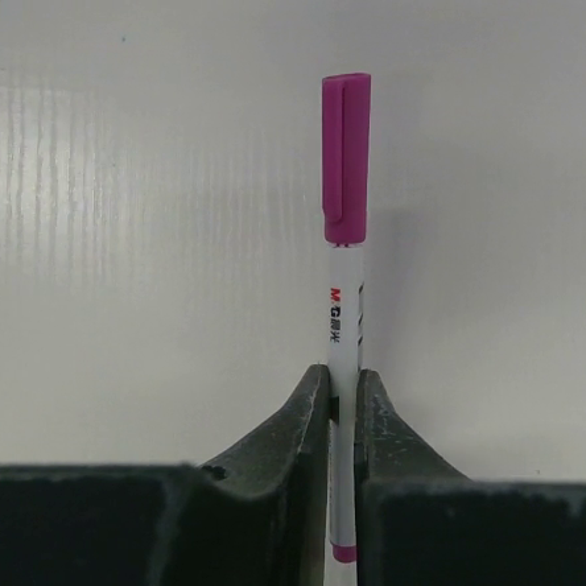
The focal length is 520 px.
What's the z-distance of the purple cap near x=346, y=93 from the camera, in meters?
0.118 meters
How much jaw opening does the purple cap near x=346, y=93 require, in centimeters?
1.1 centimeters
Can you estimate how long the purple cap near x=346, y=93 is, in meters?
0.039 meters
